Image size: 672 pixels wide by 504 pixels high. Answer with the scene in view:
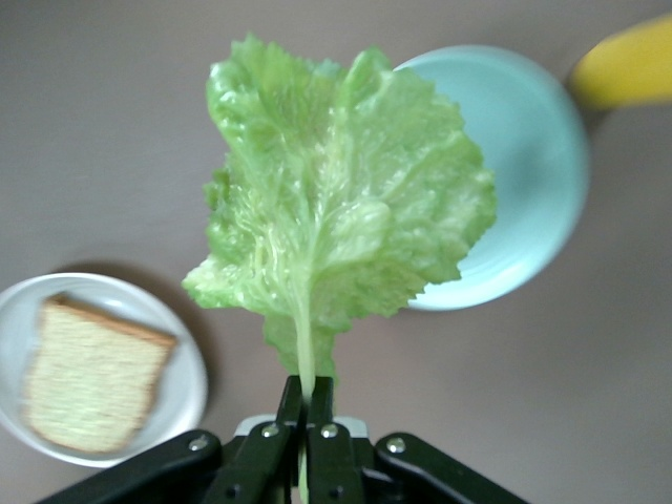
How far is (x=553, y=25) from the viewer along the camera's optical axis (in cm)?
30.5

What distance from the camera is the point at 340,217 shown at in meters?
0.143

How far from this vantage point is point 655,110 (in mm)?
323

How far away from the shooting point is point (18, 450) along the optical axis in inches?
16.16

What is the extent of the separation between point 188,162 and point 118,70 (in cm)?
8.5

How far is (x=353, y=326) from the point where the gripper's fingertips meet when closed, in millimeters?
221

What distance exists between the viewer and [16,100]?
1.054ft

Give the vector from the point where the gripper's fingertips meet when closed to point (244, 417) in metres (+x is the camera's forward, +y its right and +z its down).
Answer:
(0.237, -0.083, 0.102)

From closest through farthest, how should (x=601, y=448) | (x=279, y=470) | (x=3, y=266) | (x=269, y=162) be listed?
(x=279, y=470), (x=269, y=162), (x=3, y=266), (x=601, y=448)

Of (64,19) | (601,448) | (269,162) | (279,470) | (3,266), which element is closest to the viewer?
(279,470)

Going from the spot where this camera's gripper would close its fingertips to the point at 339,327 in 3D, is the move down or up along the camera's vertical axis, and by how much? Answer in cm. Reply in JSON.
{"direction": "up", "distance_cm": 3.2}

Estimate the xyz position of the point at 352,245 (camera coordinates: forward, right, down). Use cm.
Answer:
(14.4, 0.5, -0.3)

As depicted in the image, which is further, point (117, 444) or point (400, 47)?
point (117, 444)

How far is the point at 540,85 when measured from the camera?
29.4 cm

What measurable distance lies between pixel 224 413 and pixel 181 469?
1.063 feet

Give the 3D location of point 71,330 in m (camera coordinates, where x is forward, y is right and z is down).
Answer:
(0.349, -0.231, 0.066)

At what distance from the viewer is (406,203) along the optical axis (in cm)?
14.6

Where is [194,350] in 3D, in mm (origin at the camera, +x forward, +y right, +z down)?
(358, -127, 85)

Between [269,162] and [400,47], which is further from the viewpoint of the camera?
[400,47]

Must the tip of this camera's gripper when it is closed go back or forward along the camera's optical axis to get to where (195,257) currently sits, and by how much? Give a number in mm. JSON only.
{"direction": "forward", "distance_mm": 193}

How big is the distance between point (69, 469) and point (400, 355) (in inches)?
14.17

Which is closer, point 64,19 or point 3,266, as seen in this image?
point 64,19

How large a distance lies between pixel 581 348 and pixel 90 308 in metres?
0.450

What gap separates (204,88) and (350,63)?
4.58 inches

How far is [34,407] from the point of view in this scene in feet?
1.193

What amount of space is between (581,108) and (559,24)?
0.066 m

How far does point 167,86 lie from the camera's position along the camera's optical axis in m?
0.318
